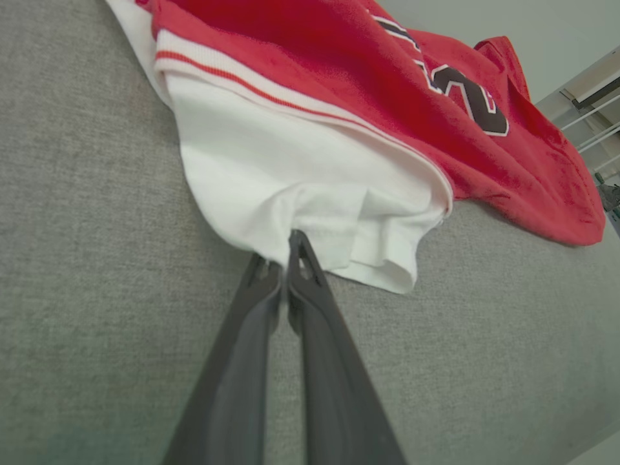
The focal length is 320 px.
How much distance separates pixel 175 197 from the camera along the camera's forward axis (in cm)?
10.7

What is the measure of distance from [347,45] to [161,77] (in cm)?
9.3

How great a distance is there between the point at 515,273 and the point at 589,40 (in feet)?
3.374

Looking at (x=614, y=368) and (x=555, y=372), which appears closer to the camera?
(x=555, y=372)

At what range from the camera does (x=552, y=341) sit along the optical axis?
22.6 centimetres

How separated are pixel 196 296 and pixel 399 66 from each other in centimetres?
14.6

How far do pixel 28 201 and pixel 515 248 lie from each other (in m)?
0.276

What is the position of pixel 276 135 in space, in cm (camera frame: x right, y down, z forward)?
(-1.3, -3.9, 12.6)

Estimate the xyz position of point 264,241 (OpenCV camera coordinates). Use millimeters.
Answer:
(-15, 3, 100)

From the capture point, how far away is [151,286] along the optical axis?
9.4cm

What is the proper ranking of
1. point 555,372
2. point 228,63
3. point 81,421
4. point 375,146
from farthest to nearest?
point 555,372 → point 375,146 → point 228,63 → point 81,421

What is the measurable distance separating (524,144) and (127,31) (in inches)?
12.34

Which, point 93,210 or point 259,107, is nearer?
point 93,210

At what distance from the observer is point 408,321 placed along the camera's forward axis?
152 millimetres

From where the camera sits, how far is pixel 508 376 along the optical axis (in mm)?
184

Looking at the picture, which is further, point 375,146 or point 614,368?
point 614,368

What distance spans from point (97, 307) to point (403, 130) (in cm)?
17.4

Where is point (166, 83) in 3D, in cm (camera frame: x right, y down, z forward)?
(-4.8, -5.1, 10.0)

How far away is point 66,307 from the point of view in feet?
0.264

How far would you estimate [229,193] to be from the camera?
11.7cm

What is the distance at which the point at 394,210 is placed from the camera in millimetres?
153

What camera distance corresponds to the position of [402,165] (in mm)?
160

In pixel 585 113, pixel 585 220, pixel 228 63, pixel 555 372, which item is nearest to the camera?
pixel 228 63
